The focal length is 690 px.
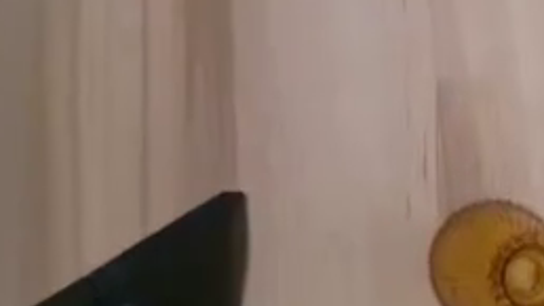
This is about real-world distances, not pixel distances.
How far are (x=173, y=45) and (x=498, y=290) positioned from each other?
0.731 ft

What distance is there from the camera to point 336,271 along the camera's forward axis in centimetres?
36.4

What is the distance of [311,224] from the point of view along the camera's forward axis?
36.8 cm

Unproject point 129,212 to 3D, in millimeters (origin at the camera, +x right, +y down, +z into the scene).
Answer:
(-76, 31, 383)

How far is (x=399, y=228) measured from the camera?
14.23 inches

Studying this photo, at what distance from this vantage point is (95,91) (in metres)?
0.394

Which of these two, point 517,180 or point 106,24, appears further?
point 106,24

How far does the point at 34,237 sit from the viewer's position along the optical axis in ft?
1.276

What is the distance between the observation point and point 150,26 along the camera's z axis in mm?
395

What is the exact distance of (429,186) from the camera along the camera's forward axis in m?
0.362

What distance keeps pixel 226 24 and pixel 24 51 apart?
117mm

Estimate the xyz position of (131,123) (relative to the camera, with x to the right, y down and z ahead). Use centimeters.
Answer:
(-7.6, -1.7, 38.9)

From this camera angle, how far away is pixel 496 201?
35.4 cm

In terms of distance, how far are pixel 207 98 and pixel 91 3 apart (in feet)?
0.293

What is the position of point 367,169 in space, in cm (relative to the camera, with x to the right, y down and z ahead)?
(5.3, 0.9, 36.7)

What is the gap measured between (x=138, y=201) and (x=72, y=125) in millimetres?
57

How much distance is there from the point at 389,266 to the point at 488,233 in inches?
2.28

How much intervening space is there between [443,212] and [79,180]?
0.199 metres

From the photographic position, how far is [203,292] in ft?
0.280
